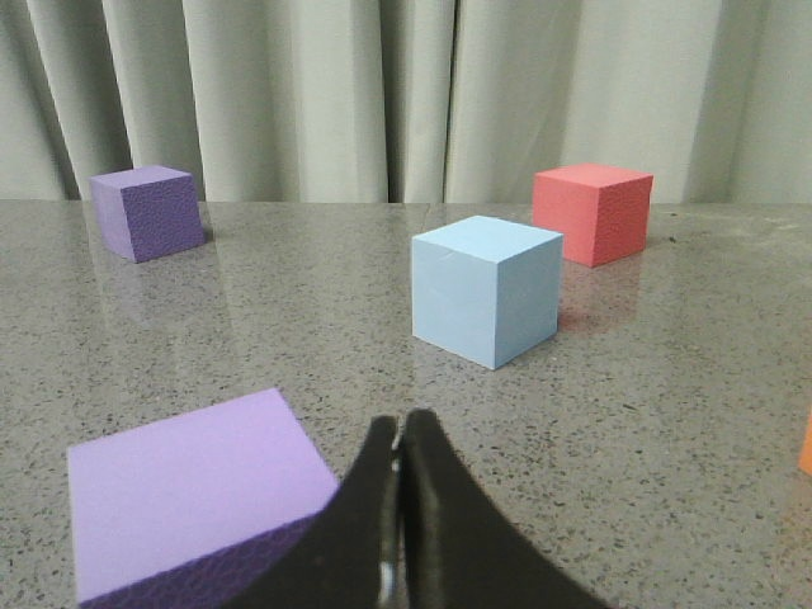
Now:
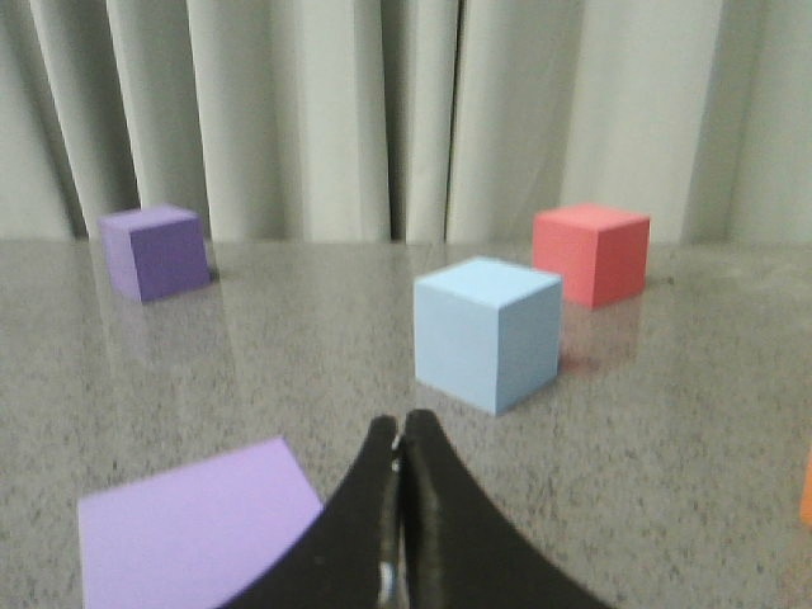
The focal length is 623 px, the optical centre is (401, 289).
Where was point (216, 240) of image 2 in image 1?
[210, 201]
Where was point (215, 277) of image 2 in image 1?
[209, 237]
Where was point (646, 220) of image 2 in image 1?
[648, 179]
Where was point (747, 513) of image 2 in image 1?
[747, 463]
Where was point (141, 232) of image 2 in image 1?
[133, 190]
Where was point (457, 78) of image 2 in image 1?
[456, 32]
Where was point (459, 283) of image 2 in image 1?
[458, 237]
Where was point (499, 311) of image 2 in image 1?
[498, 268]
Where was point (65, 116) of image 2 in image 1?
[54, 72]
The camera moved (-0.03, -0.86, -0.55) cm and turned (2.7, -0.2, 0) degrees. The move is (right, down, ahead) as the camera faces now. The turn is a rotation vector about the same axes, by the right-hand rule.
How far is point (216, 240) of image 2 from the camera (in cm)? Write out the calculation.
In image 1: (210, 201)
Lens distortion: small
Without the rotation = (210, 201) rotated by (-2.7, 0.2, 0) degrees = (213, 231)
Parallax in y = 231 − 240 = -9 px, too small to triangulate
Depth by eye ≈ 67.4 cm
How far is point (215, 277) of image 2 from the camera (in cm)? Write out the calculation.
In image 1: (209, 237)
Lens distortion: small
Without the rotation = (209, 237) rotated by (-2.7, 0.2, 0) degrees = (212, 267)
Parallax in y = 267 − 277 = -10 px
Pixels from centre = 267 − 289 = -22 px
Depth = (focal length × move down − pixels from centre × move ahead) ÷ parallax = (623 × (-0.86) − (-22) × (-0.55)) ÷ (-10) = (-535.78 − 12.1) ÷ (-10) = -547.88 ÷ (-10) = 54.8 cm
